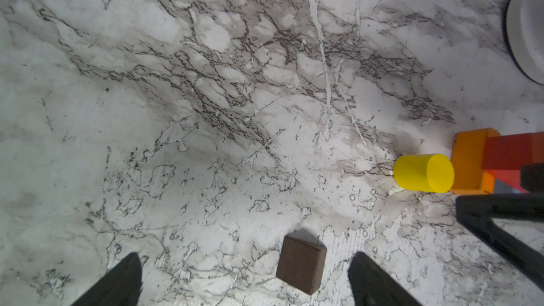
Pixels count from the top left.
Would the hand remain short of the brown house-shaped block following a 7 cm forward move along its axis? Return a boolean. False
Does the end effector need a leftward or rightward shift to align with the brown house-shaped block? Right
